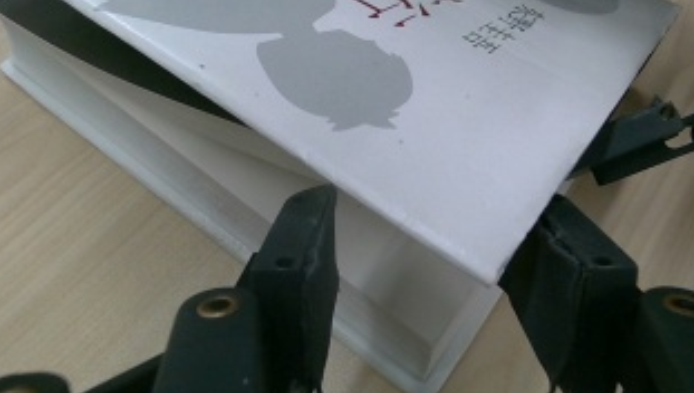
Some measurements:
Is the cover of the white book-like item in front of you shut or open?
Partly open
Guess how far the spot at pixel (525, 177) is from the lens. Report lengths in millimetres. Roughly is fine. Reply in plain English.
From the lens, the spot at pixel (525, 177) is about 75 millimeters away.
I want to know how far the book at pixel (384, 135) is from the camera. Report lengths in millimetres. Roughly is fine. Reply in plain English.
The scene depth at the book at pixel (384, 135) is 77 millimeters.
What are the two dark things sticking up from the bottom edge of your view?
The jaws of my gripper
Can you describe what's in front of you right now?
I see a white, book-shaped box on a light wood-grain surface. Its cover has grey silhouettes and some red and dark written characters. My black gripper jaws are near its closest corner, and another dark piece of hardware is at the right.
